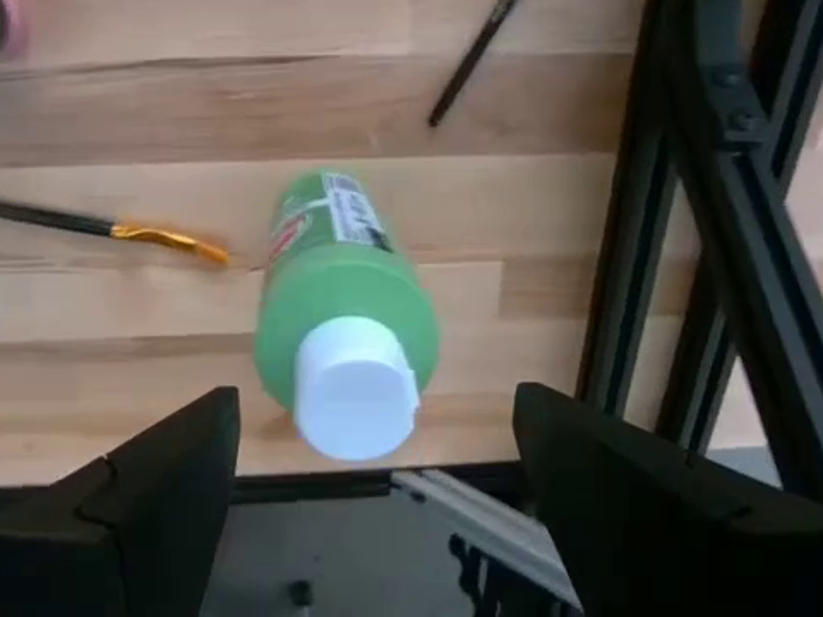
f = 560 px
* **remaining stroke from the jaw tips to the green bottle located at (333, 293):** 3.2 centimetres
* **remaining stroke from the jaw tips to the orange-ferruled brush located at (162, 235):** 16.0 centimetres
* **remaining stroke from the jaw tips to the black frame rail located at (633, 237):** 15.2 centimetres
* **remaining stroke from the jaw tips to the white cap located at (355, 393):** 1.0 centimetres
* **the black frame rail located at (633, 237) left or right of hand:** right
